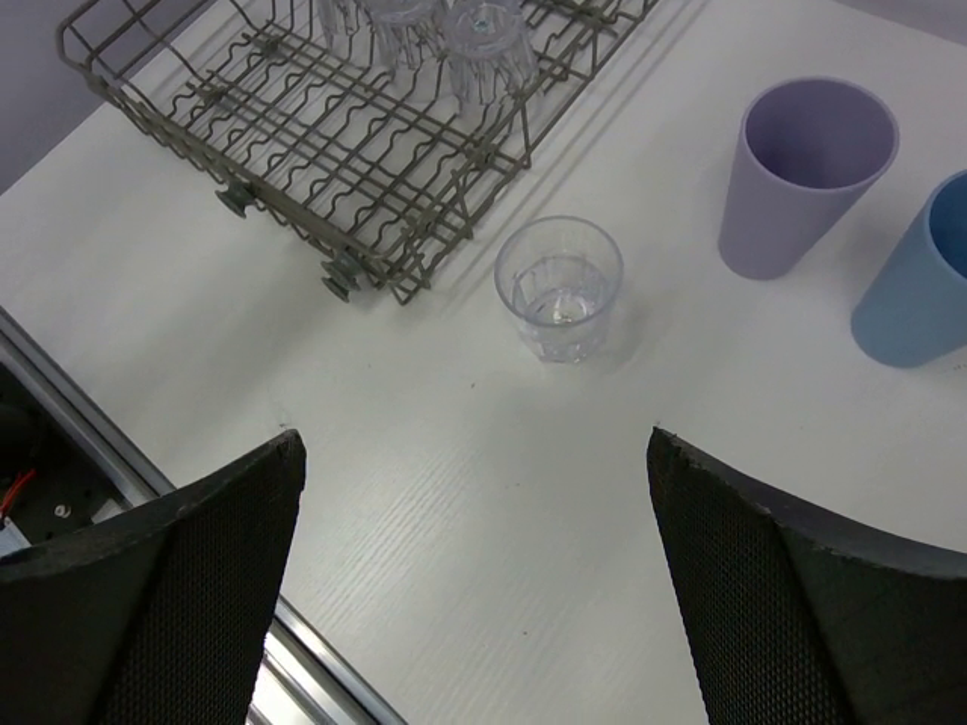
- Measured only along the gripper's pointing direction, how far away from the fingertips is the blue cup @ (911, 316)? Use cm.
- 16.8 cm
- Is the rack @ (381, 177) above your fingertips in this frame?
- Yes
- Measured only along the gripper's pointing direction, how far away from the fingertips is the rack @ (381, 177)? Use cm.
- 40.0 cm
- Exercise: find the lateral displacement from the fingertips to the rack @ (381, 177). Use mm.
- 86 mm to the left
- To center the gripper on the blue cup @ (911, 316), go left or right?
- Right
